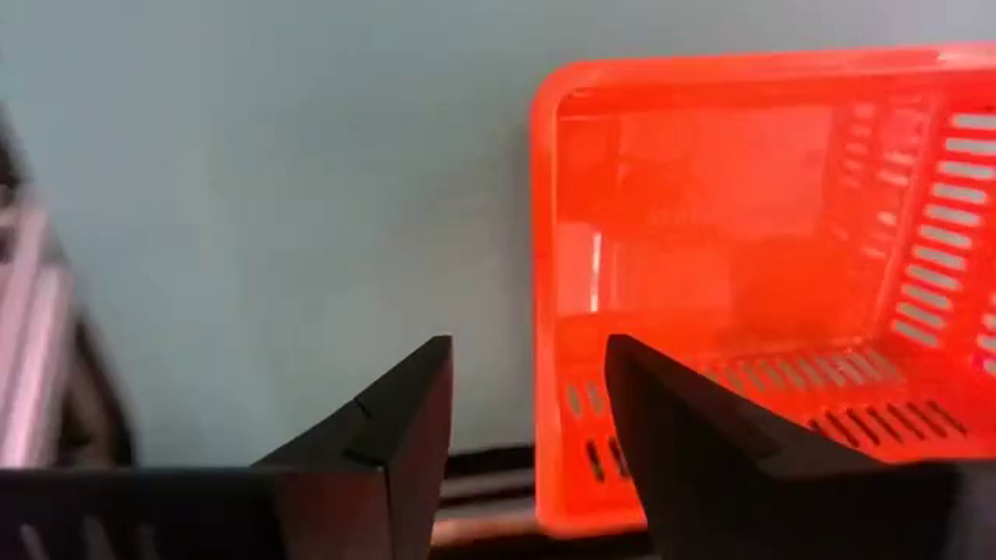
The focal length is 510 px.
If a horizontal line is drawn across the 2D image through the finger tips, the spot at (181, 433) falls below it.
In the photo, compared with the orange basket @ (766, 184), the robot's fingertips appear lower.
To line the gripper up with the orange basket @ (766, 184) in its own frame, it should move 7.5 centimetres to the right and 2.7 centimetres up.
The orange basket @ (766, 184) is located 10.2 centimetres from the end effector's fingertips.
